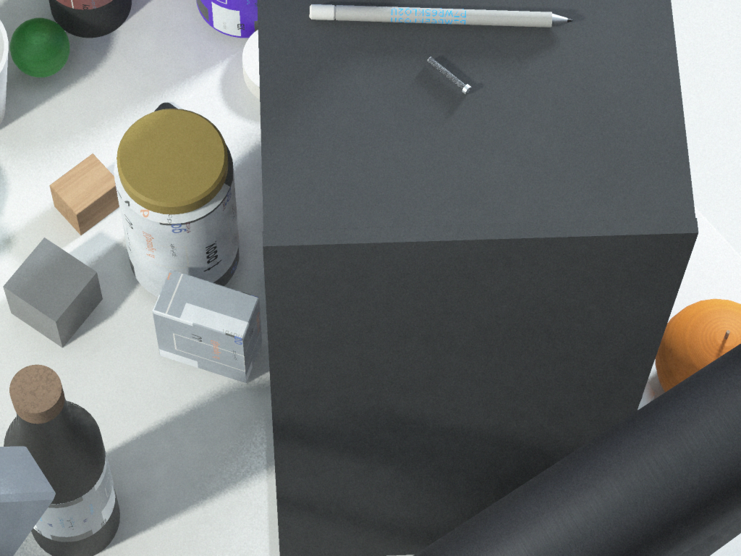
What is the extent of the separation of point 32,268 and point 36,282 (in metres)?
0.011

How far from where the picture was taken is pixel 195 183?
146.3 cm

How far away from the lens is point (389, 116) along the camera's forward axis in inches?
43.55

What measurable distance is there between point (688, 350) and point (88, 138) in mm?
457

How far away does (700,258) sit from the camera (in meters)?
1.615

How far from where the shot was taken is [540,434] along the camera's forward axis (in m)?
1.322

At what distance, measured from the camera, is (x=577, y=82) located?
1.116 metres

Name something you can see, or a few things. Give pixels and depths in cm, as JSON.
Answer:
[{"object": "block", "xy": [85, 194], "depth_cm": 158.8}]

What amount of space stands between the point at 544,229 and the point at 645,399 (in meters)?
0.492

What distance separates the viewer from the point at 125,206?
148.5cm

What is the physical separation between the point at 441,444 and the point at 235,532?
24.5 cm

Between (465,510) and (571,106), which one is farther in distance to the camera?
(465,510)

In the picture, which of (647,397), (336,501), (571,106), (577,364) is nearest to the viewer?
(571,106)

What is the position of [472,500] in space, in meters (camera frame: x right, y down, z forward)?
(0.063, 0.138, 1.425)

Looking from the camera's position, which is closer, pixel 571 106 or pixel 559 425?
pixel 571 106

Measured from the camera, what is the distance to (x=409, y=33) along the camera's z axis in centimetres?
112.6

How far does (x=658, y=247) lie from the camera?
3.596ft

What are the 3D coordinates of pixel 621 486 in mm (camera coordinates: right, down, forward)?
(106, 88, 969)
